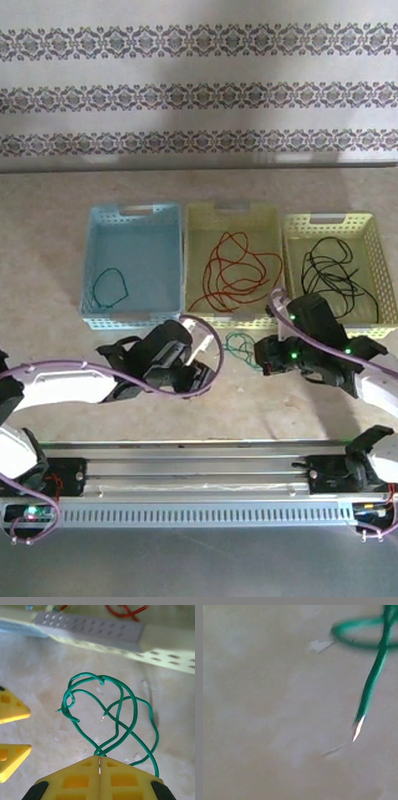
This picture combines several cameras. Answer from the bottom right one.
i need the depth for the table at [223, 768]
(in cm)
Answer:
12.5 cm.
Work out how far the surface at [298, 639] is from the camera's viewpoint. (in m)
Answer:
0.142 m.
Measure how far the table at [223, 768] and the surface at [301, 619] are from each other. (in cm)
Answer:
6.4 cm.
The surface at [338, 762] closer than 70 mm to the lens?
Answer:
Nope.
